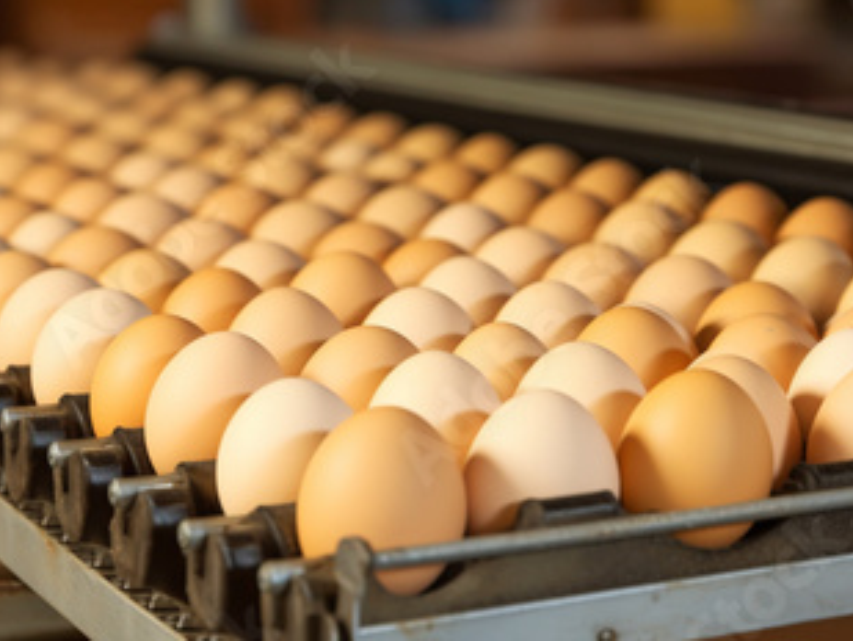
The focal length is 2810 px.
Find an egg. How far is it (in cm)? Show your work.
Location: (382, 493)
Edges: (307, 465), (465, 520)
Apparent size = √((465 - 307)² + (520 - 465)²) = 167 px
Actual size ≈ 4.8 cm
Depth = focal length × actual size / apparent size = 2810 × 4.8 / 167 = 80.8 cm
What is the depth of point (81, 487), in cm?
87.8
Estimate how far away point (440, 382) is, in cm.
88.3
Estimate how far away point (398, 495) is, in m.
0.803
